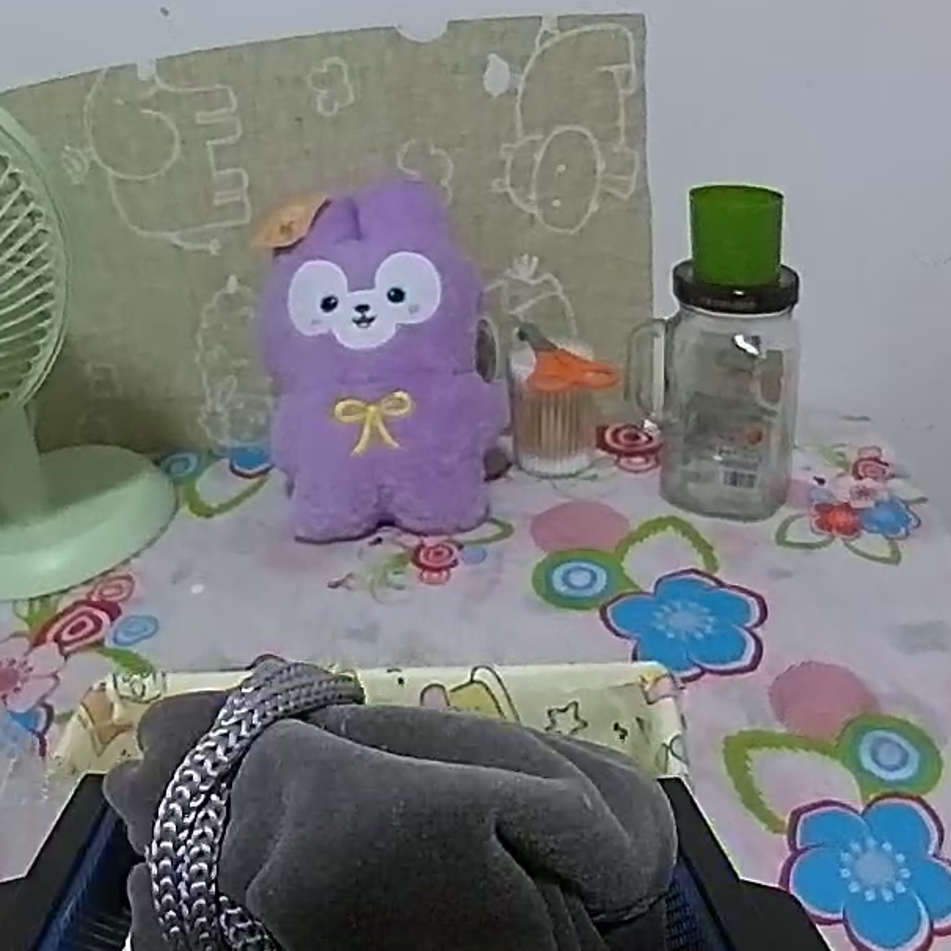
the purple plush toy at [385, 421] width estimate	12.0 cm
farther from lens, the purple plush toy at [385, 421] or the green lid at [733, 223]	the purple plush toy
